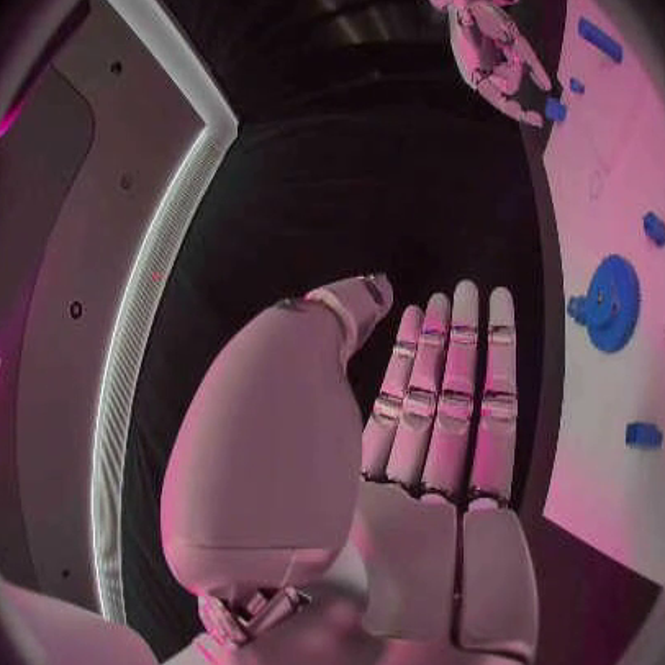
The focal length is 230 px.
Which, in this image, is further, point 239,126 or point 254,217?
point 239,126

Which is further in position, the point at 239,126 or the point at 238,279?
the point at 239,126

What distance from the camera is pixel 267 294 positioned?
0.727m

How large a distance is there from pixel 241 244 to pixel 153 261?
62.5cm

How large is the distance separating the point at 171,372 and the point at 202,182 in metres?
0.939

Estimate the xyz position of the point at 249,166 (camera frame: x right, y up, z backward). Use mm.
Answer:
(-443, 715, -1025)

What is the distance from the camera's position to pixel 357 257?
62.8 centimetres

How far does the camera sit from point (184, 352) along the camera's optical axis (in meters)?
0.826

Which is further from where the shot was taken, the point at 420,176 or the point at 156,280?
the point at 156,280

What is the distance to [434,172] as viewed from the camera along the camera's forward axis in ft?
1.924

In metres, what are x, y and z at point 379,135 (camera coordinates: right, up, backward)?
(0.176, 0.622, -0.734)

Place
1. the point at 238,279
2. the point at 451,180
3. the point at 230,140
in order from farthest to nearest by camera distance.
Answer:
the point at 230,140 > the point at 238,279 > the point at 451,180

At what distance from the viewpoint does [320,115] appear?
36.35 inches

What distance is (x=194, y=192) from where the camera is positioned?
1.103 metres

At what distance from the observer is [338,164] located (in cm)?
76.9

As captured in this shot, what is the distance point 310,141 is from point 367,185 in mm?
425

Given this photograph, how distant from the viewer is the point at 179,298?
93.7cm

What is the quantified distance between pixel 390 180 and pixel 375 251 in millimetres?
230

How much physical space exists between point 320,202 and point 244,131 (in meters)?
1.018

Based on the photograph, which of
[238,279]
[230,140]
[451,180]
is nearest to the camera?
[451,180]

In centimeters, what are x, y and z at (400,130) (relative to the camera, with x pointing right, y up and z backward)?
(25.3, 62.8, -70.1)

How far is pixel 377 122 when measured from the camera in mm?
761

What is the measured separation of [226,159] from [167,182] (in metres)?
0.389
